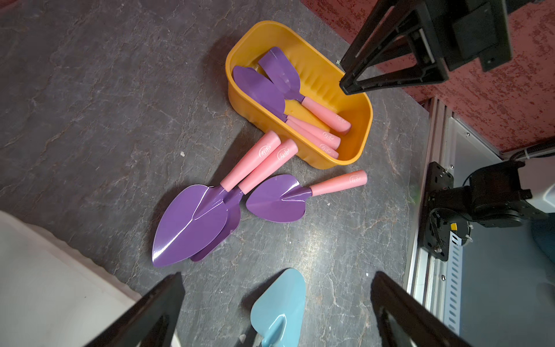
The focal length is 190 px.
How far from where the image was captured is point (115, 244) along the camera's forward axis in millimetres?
229

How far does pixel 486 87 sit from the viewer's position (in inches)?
19.28

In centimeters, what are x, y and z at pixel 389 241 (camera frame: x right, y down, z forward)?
(21.3, 12.2, 36.4)

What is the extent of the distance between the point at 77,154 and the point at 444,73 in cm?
38.7

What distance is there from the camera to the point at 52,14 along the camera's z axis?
0.273 meters

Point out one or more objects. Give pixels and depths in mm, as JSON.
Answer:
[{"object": "tabletop", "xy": [89, 104], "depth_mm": 259}, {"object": "pink handle", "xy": [249, 160], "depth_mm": 271}, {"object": "yellow box", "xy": [238, 102], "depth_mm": 292}]

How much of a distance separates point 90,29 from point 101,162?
19.6 cm

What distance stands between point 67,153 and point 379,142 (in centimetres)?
52.2

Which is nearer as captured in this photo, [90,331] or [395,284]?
[395,284]

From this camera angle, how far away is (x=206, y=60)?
33.6 cm

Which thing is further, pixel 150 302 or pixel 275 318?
pixel 275 318

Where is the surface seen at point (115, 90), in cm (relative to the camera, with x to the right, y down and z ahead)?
(-22.5, -10.7, 27.4)

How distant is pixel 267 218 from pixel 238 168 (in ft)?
0.263

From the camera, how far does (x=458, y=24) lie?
118mm

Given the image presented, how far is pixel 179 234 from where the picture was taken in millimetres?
244

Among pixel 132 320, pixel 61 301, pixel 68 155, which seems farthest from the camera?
pixel 68 155

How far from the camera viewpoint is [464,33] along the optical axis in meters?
0.121

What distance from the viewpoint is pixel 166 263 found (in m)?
0.230
